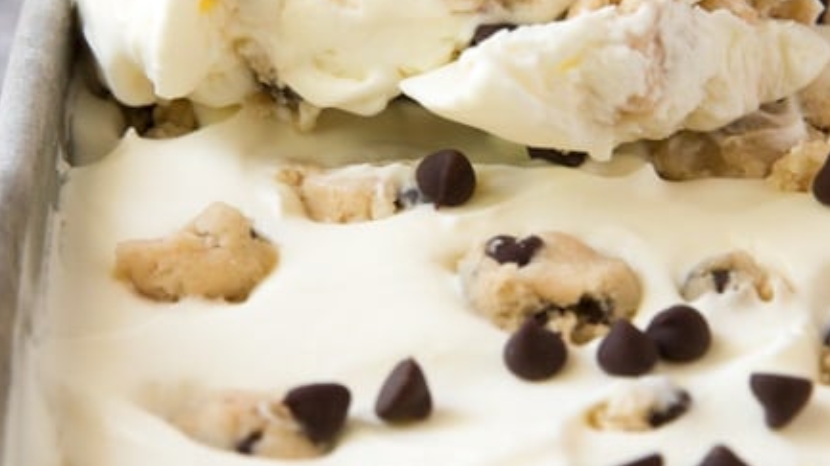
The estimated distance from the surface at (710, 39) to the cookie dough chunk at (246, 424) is 6.6 centimetres.
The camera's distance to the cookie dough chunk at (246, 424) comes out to 31.3 centimetres.
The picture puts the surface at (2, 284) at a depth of 31.5 centimetres.
